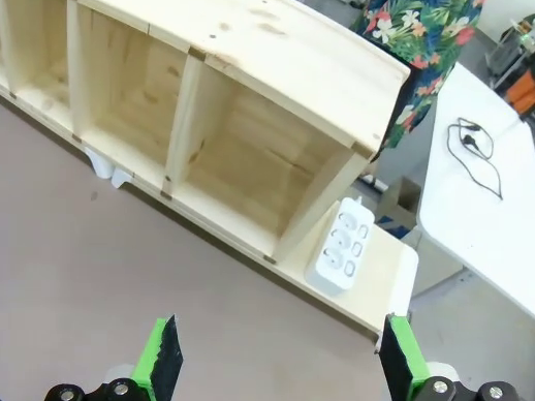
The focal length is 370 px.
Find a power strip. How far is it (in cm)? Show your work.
Position in the image: (346, 250)
Edge pixels: (324, 238), (362, 258)
Size in the image = sqrt((362 - 324)^2 + (258 - 238)^2) = 43 px
Actual size: about 7.2 cm
Distance from the camera = focal length * actual size / size in the image = 370 * 7.2 / 43 = 62.0 cm
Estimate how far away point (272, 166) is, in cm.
65.5
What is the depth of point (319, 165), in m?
0.637
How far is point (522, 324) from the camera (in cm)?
216.1
